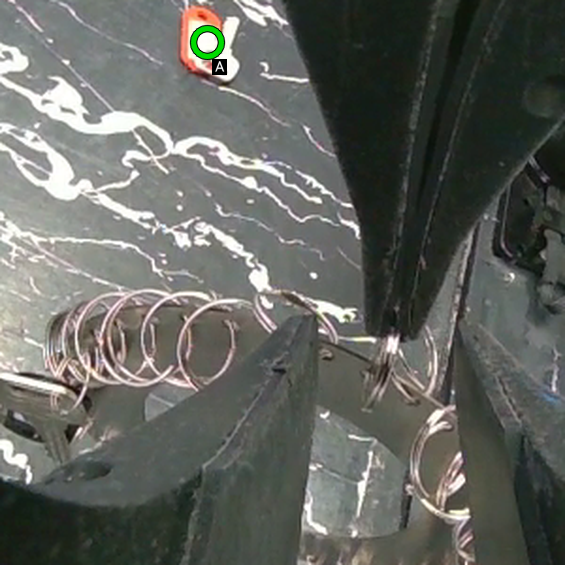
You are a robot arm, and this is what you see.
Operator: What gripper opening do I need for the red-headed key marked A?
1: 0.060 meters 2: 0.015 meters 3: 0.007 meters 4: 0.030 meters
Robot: 4: 0.030 meters
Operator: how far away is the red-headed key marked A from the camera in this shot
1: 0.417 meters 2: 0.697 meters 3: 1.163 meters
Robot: 1: 0.417 meters
